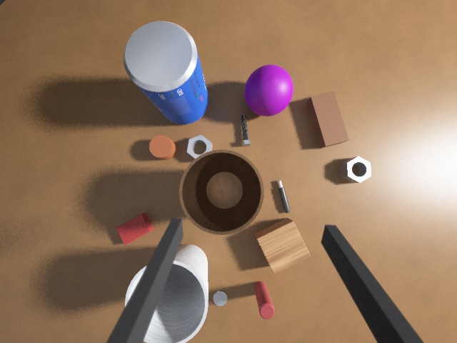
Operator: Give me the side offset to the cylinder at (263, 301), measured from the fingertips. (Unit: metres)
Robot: Right by 0.026 m.
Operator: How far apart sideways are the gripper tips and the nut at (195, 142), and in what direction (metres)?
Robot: Left by 0.068 m.
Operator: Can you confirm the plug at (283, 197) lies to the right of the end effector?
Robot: Yes.
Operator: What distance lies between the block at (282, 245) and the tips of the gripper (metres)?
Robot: 0.176 m.
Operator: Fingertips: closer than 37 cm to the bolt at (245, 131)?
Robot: Yes.
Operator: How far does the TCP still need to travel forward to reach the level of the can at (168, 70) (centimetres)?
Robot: 12.4 cm.
